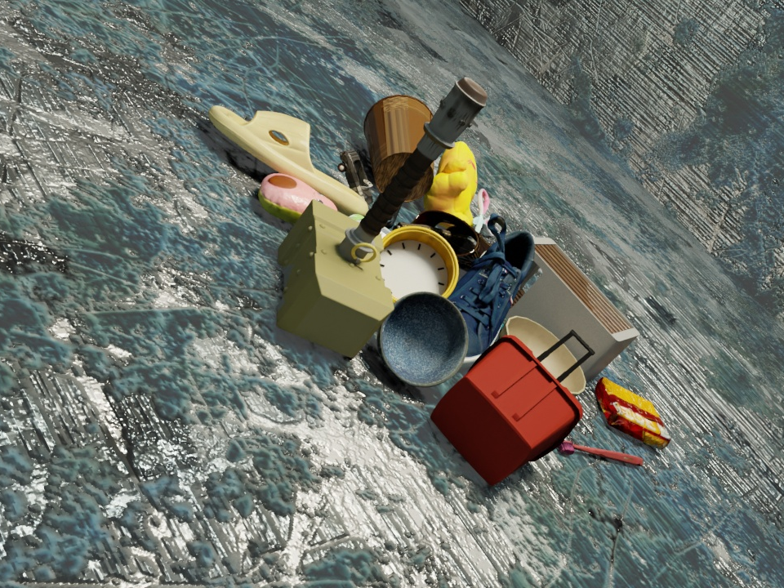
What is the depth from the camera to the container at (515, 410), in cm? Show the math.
Edge pixels: (462, 456), (550, 373)
True size parallel to the image plane: about 15.0 cm
Apparent size = sqrt((550 - 462)^2 + (456 - 373)^2) = 121 px
Focal length: about 750 px
Distance from the camera = focal length * true size / apparent size = 750 * 15.0 / 121 = 93.0 cm
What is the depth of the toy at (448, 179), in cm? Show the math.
Edge pixels: (461, 141), (461, 219)
True size parallel to the image plane: about 14.6 cm
Apparent size = 219 - 141 = 78 px
Distance from the camera = focal length * true size / apparent size = 750 * 14.6 / 78 = 140.4 cm
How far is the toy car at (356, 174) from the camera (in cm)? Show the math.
Edge pixels: (343, 151), (370, 204)
True size parallel to the image plane: about 9.4 cm
Apparent size = sqrt((370 - 343)^2 + (204 - 151)^2) = 59 px
Distance from the camera = focal length * true size / apparent size = 750 * 9.4 / 59 = 119.5 cm
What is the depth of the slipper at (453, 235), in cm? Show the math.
Edge pixels: (419, 213), (472, 263)
True size parallel to the image plane: about 12.0 cm
Apparent size = sqrt((472 - 419)^2 + (263 - 213)^2) = 73 px
Distance from the camera = focal length * true size / apparent size = 750 * 12.0 / 73 = 123.3 cm
